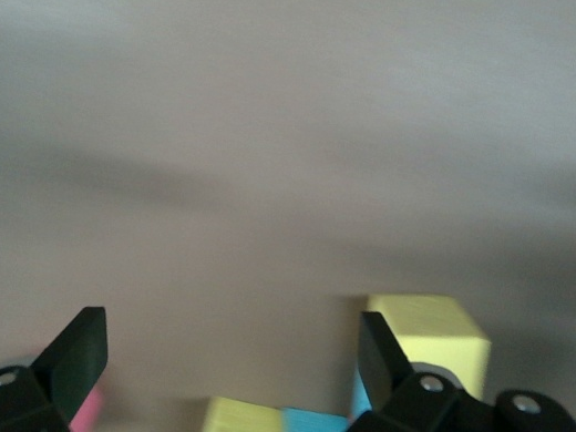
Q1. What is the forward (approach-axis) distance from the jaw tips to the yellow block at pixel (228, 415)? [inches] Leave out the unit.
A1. 6.8

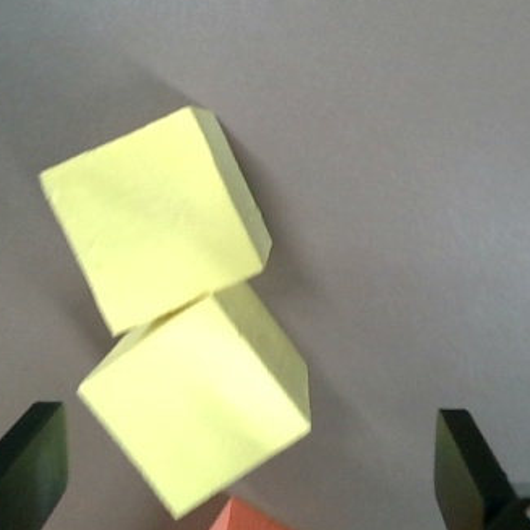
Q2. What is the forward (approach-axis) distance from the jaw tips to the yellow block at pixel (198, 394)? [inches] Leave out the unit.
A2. 2.1

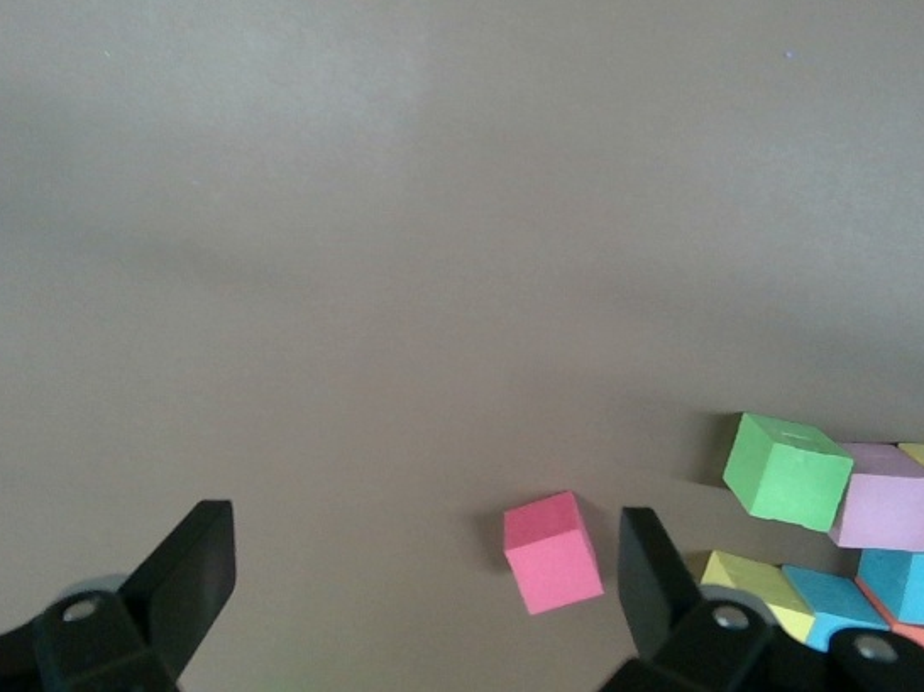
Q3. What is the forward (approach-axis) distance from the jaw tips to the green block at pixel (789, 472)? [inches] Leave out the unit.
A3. 11.8

